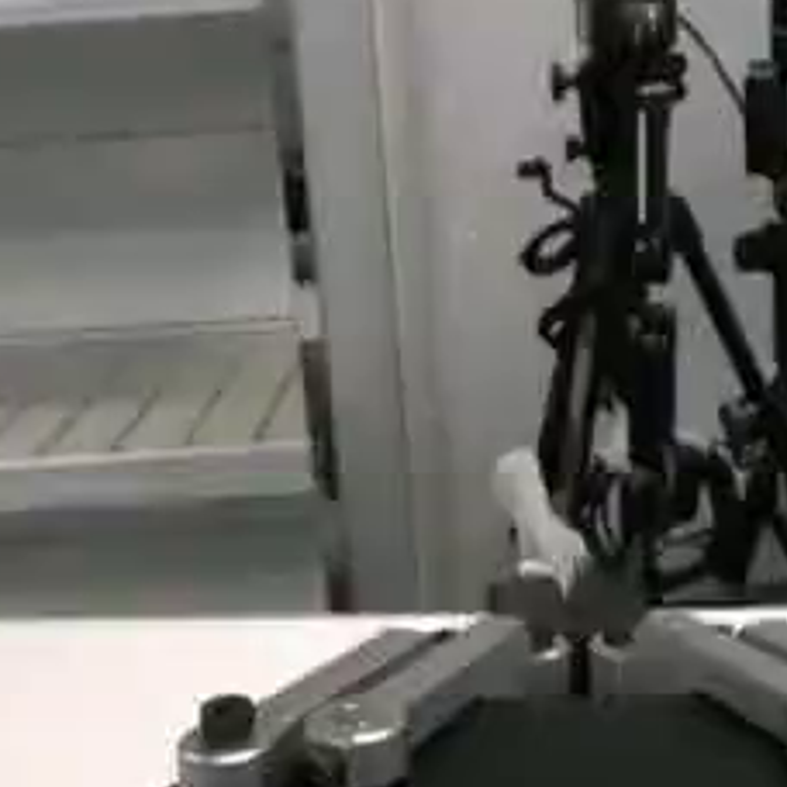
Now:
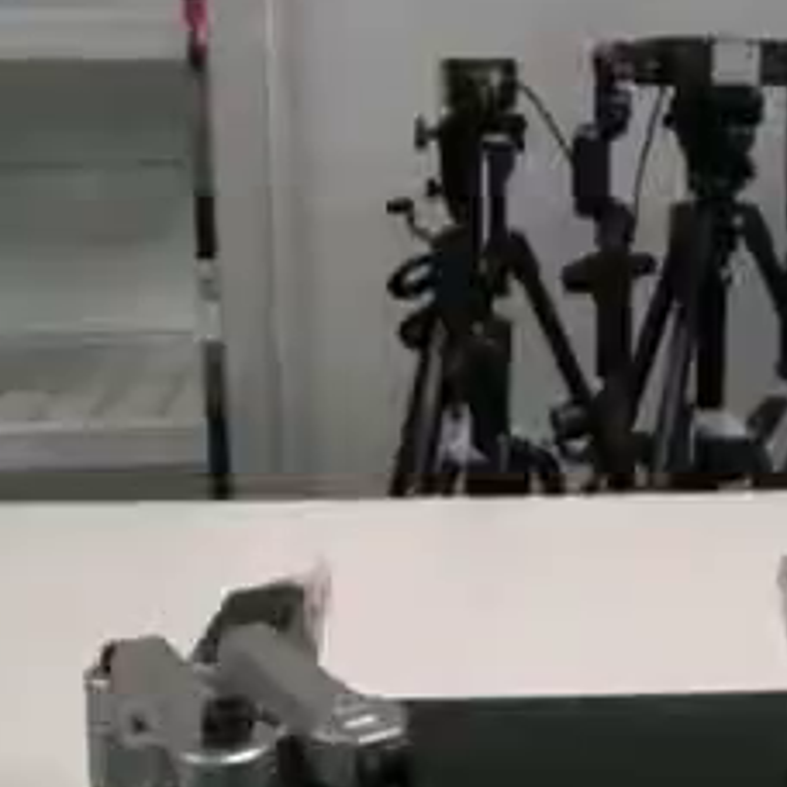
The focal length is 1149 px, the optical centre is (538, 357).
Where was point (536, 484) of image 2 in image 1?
[706, 499]
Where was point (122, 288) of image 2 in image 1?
[224, 270]
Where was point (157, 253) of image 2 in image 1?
[248, 232]
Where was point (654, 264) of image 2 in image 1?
out of view
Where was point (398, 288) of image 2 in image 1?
[532, 260]
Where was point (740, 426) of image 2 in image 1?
out of view
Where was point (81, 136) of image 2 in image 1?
[170, 100]
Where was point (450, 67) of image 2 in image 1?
out of view
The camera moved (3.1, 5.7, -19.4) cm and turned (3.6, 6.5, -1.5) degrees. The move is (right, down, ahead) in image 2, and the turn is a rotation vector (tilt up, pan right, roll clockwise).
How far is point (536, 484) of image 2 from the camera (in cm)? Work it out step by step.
Same point in image 1: (706, 499)
Lens distortion: small
With the camera's turn undone = (706, 499) rotated by (-3.6, -6.5, 1.5) degrees = (571, 574)
Parallax in y = 574 − 484 = 90 px
Pixels from centre = 574 − 357 = 217 px
Depth = (focal length × move down − pixels from centre × move ahead) ÷ parallax = (1149 × 5.7 − 217 × (-19.4)) ÷ 90 = (6549.3 − (-4209.8)) ÷ 90 = 10759.1 ÷ 90 = 119.5 cm
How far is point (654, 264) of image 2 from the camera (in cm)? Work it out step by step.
Same point in image 1: out of view, so can't triangulate
Estimated depth ≈ 122.6 cm
